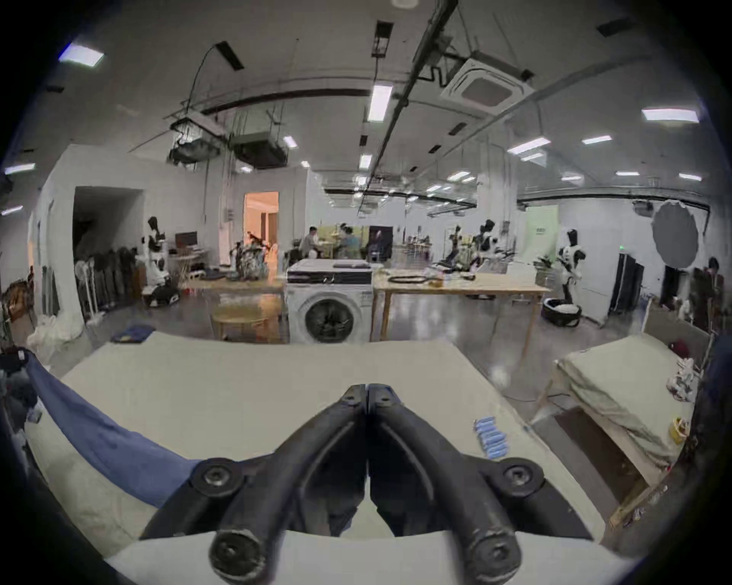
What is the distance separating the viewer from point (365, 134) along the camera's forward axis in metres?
7.145

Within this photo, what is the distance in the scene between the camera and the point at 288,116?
5.406 m

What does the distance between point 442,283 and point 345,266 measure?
0.739 m

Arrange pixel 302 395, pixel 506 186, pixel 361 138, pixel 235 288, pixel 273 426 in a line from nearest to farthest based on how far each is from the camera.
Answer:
1. pixel 273 426
2. pixel 302 395
3. pixel 235 288
4. pixel 506 186
5. pixel 361 138

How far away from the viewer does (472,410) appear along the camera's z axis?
0.596 metres

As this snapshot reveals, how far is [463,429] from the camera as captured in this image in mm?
525

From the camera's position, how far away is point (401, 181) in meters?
7.870

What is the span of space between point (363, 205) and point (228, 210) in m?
4.958

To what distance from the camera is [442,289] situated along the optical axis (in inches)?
59.37

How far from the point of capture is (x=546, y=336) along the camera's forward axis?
92.15 inches

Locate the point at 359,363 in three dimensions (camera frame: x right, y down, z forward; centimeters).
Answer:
(-2.8, 30.2, 88.5)

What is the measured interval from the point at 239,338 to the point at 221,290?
0.905 metres

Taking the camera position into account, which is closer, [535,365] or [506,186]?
[535,365]

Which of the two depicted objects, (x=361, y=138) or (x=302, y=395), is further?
(x=361, y=138)

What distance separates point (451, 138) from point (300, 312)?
354.65 inches

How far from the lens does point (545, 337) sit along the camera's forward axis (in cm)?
232.1

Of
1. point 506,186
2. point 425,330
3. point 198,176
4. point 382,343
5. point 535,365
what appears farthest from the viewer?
point 506,186

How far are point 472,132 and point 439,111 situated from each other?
1.740m

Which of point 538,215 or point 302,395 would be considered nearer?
point 302,395

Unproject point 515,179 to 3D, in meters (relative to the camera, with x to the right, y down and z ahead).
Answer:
(4.711, -3.548, 5.160)

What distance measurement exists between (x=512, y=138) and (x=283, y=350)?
8.252 metres

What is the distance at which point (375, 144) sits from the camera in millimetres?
7730

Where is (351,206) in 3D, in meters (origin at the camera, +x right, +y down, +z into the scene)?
(-0.599, -3.510, 8.396)
